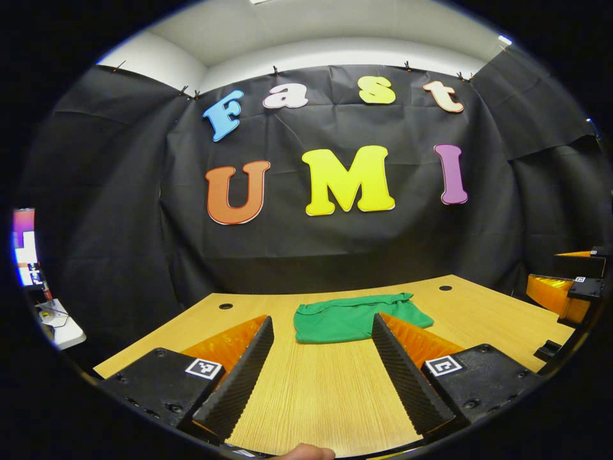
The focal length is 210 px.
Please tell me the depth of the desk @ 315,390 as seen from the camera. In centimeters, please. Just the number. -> 24.1
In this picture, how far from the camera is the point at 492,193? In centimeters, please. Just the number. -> 59.7
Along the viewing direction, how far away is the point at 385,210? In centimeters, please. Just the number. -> 71.3
